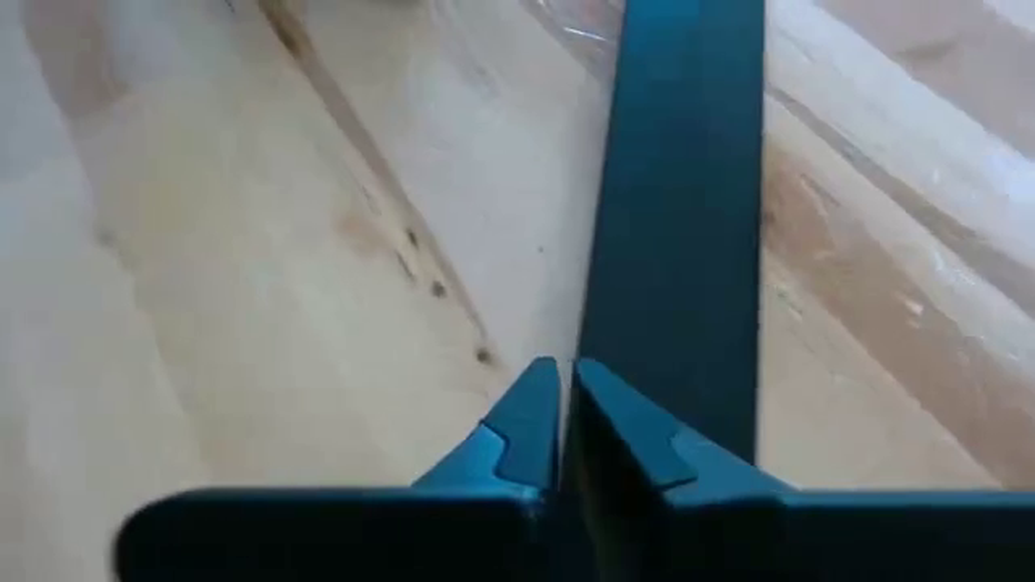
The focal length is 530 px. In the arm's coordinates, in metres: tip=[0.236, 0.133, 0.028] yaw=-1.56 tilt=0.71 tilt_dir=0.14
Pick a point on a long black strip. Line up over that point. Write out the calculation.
Long black strip: at (670, 320)
Spot straight below the gripper: (570, 409)
Error right in the picture ≈ 0.030 m
Error up in the picture ≈ 0.024 m
Picture right, in the arm's axes = (cos(yaw), sin(yaw)) = (cos(-1.56), sin(-1.56)) = (0.011, -1.000)
Picture up, in the arm's axes = (-sin(yaw), cos(yaw)) = (1.000, 0.011)
Move = error right × picture right + error up × picture up = 0.030 × (0.011, -1.000) + 0.024 × (1.000, 0.011) = (0.024, -0.030) m
New position = tip + move = (0.236, 0.133) + (0.024, -0.030) = (0.260, 0.103) m
Distance to move = √(0.024² + (-0.030)²) = 0.038 m
Lined up before moving (within 0.02 m)? 0.038 ≥ 0.02, so no
